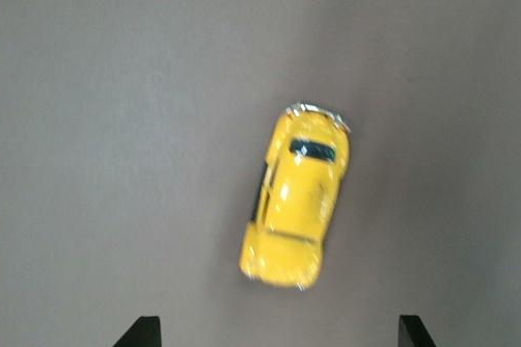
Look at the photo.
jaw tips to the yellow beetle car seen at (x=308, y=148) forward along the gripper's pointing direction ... 0.07 m
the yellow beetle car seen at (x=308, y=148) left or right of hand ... right
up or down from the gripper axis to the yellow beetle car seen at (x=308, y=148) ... up
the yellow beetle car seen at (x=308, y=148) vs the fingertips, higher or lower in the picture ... higher
